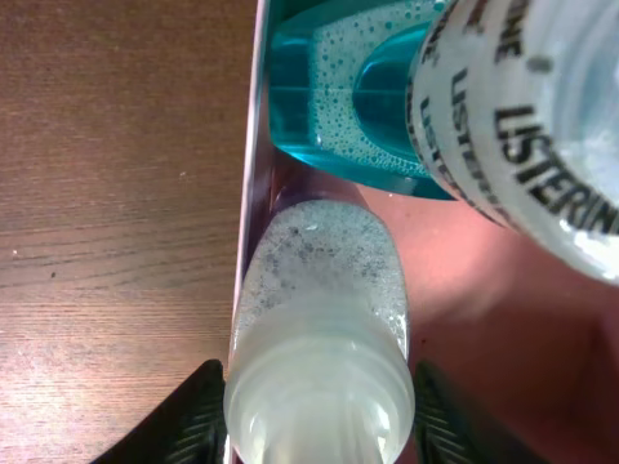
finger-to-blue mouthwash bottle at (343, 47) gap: 2.7 inches.
